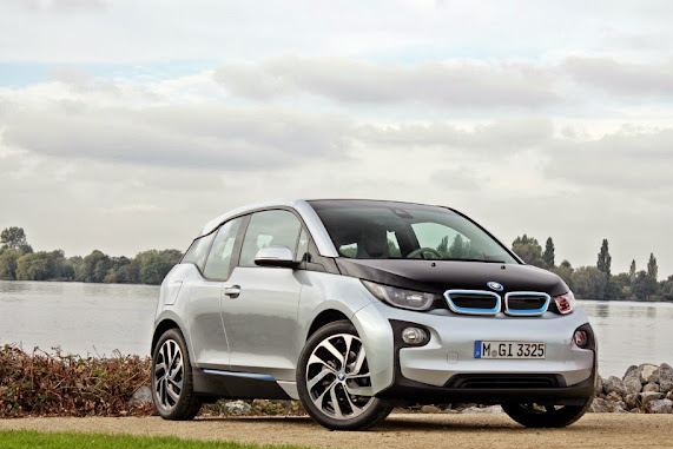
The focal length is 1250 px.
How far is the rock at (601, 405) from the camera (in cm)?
1881.2
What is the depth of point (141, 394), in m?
14.969
